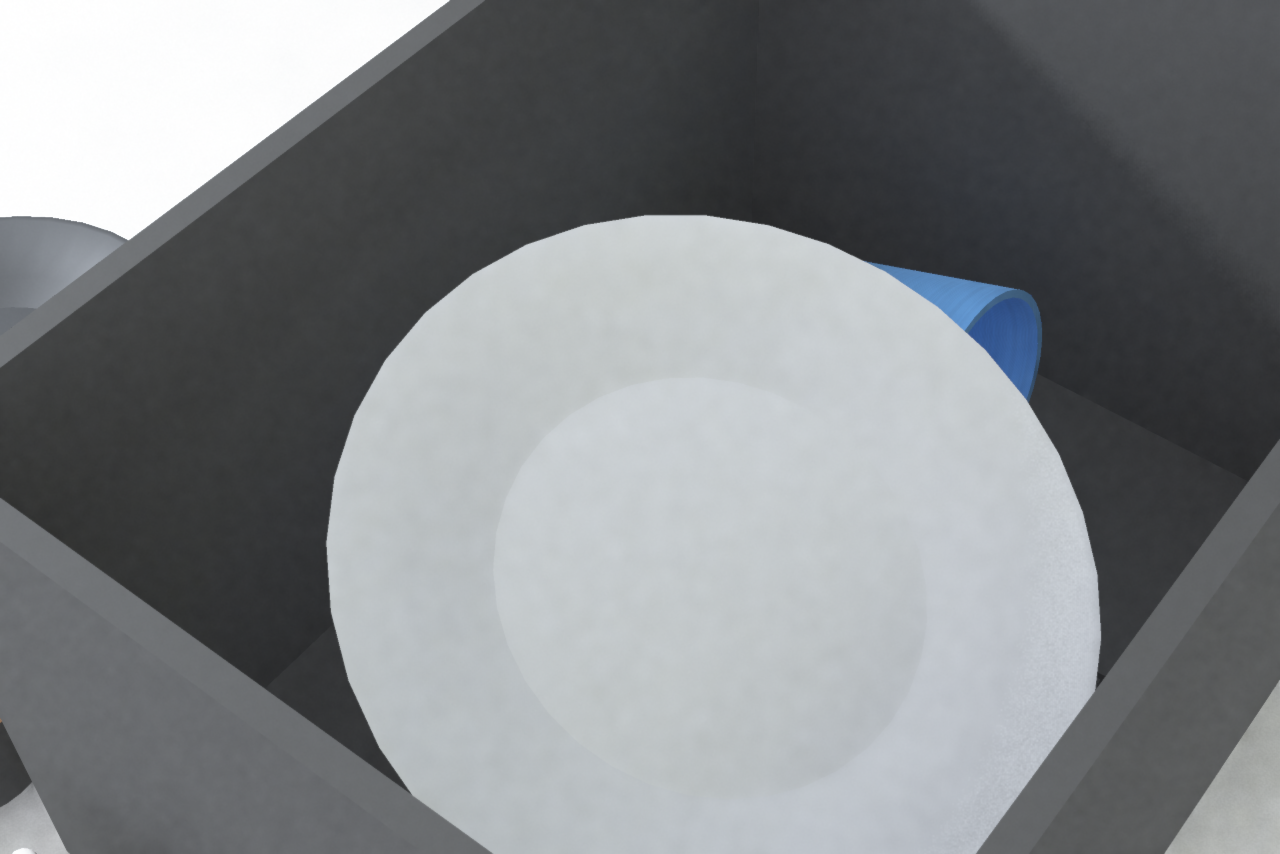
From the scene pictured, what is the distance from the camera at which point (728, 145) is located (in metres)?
0.805

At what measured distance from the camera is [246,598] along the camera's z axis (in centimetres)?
66.9

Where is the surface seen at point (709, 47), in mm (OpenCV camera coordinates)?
(27, -147, 752)

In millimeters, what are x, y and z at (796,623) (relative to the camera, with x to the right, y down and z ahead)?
(50, 63, 618)

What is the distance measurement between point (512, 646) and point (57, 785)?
153 millimetres

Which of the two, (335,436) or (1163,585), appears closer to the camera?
(335,436)

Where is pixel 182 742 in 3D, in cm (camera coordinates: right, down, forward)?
(-11.5, 8.0, 48.9)

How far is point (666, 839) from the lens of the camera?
57.4 cm

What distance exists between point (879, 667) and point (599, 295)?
0.151 metres

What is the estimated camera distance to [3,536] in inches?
18.93

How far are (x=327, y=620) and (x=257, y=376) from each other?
139 mm

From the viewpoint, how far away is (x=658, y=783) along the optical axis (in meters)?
0.586

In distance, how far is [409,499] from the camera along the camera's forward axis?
0.596 m

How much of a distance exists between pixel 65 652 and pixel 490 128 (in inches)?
9.44

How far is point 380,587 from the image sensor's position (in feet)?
1.900

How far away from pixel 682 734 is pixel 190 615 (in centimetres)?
17.4

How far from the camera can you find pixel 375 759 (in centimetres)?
68.8

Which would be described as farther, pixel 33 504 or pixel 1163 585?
pixel 1163 585

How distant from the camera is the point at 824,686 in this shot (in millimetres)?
611

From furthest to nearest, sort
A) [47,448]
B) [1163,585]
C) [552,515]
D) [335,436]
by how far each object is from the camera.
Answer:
[1163,585] > [335,436] > [552,515] > [47,448]

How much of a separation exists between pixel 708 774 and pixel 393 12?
513 mm

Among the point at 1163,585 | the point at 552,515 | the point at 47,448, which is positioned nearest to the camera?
the point at 47,448
